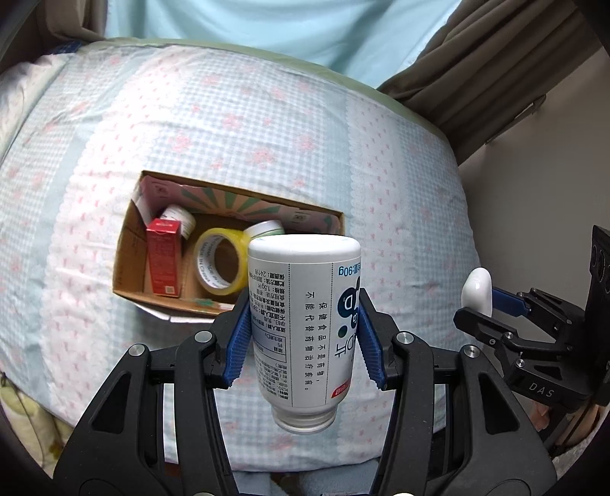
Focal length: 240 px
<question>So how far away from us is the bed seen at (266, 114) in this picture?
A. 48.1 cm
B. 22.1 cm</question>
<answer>A</answer>
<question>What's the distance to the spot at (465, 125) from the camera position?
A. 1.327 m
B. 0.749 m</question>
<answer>B</answer>
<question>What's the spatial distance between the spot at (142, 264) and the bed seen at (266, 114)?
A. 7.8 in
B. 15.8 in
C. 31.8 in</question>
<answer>B</answer>
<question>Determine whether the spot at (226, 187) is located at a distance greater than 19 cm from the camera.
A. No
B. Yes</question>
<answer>B</answer>
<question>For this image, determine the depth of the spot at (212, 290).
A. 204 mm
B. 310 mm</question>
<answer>B</answer>
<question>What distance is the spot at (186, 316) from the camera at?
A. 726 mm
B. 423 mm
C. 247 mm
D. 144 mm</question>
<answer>C</answer>
